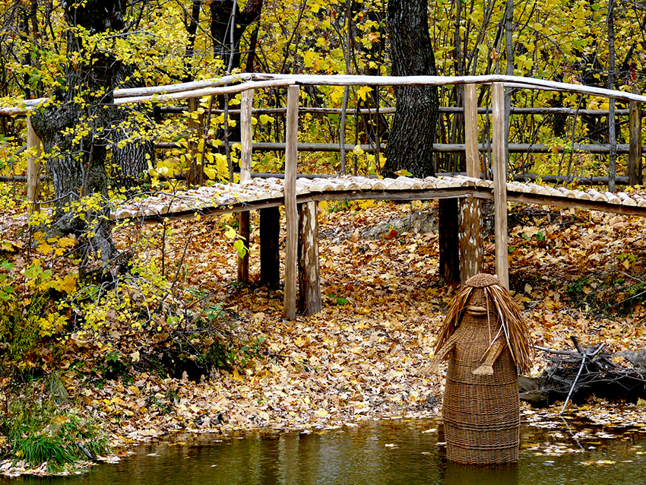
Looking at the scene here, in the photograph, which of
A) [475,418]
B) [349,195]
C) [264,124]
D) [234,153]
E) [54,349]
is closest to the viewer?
[475,418]

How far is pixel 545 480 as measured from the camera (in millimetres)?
8406

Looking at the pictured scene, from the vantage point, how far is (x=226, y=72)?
16.2 meters

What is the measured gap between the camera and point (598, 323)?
15.5 meters

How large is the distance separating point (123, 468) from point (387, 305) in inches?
307

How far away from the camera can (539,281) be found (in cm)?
1755

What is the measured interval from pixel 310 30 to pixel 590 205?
1027 centimetres

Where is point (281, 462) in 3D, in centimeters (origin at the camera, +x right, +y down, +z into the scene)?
(-26, 139, 937)

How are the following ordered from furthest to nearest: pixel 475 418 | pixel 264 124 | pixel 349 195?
pixel 264 124, pixel 349 195, pixel 475 418

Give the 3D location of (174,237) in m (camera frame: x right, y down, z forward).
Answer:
(-2.09, -0.07, 20.78)

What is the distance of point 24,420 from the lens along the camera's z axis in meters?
9.70

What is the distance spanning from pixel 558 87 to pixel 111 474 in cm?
826

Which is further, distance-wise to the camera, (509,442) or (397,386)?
(397,386)

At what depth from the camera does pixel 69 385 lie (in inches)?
441

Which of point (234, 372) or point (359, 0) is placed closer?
point (234, 372)

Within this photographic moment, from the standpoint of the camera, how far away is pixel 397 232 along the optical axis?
69.4ft

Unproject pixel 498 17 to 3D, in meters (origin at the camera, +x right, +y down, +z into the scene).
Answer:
(2.89, -3.72, 24.45)

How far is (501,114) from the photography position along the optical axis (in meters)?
15.5

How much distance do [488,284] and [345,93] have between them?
14.1 m

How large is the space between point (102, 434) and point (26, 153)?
2.15m

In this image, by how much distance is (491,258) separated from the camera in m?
18.9

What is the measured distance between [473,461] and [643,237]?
9.77 meters

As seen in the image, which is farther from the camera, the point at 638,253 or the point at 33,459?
the point at 638,253
